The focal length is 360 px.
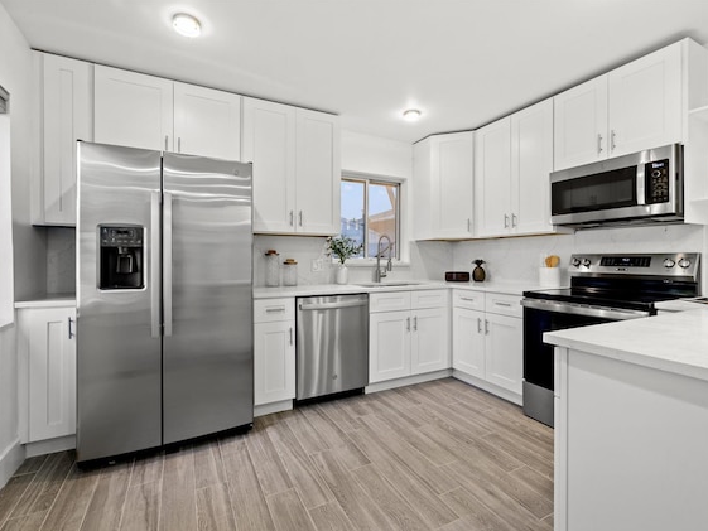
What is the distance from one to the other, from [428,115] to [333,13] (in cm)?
157

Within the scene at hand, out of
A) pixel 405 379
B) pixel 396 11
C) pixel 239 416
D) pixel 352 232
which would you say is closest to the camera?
pixel 396 11

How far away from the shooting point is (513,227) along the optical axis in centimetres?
321

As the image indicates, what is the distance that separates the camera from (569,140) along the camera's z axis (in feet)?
8.94

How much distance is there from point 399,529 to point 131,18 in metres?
2.95

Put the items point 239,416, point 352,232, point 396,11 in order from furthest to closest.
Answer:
point 352,232
point 239,416
point 396,11

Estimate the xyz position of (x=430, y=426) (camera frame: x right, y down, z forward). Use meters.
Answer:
(0.54, 1.13, 2.52)

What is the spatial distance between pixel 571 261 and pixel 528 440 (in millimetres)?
1500

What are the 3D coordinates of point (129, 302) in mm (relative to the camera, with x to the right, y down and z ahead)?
(-1307, 213, 2117)

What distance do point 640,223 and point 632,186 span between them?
36 centimetres

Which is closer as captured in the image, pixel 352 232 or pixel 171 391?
pixel 171 391

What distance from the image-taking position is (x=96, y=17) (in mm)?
2025

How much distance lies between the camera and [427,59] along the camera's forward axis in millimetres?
2435

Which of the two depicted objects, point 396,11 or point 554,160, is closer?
point 396,11

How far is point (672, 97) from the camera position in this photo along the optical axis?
2158mm

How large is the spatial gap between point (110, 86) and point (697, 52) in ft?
12.3

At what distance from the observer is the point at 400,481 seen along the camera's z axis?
191 centimetres

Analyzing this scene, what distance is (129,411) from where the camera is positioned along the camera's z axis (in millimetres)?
2118

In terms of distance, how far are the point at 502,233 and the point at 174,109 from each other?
289 cm

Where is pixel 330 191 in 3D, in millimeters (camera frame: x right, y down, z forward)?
(-218, -682, 3300)

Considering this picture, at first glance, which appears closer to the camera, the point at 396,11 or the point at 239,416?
the point at 396,11

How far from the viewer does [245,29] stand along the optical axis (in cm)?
213

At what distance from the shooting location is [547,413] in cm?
254
